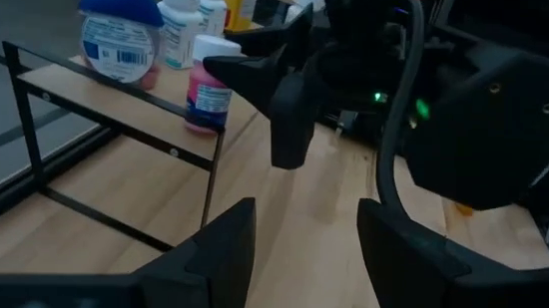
From the camera, how far is the spot at pixel x=32, y=35? Round it. 237 cm.
Depth reading at the spot at pixel x=443, y=122? Round it. 15 cm.
Judging from the image, how far is the spot at pixel x=476, y=20 from the spot at pixel x=443, y=122? Round it. 8 cm.
Does the spot at pixel x=259, y=177 lie farther from the camera than the spot at pixel x=372, y=127? (yes/no) No.
Find the distance between the spot at pixel x=309, y=152 and the camera. Round it. 59 cm.
Which has more distance from the camera: the spot at pixel x=212, y=149 or the spot at pixel x=476, y=20? The spot at pixel x=212, y=149.
